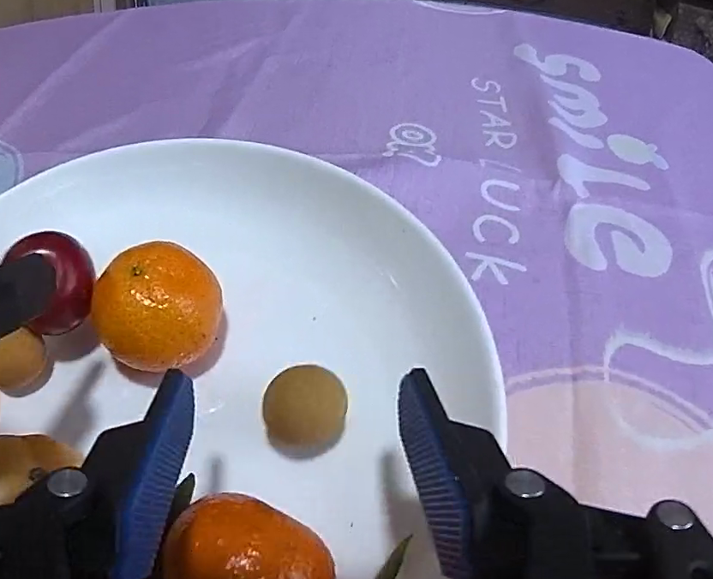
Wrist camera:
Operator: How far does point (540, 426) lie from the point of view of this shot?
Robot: 19.0 cm
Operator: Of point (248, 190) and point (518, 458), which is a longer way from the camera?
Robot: point (248, 190)
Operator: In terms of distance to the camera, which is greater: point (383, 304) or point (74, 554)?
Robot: point (383, 304)
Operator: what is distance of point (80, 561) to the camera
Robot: 6.4 cm
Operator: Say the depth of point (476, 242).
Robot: 25.0 cm
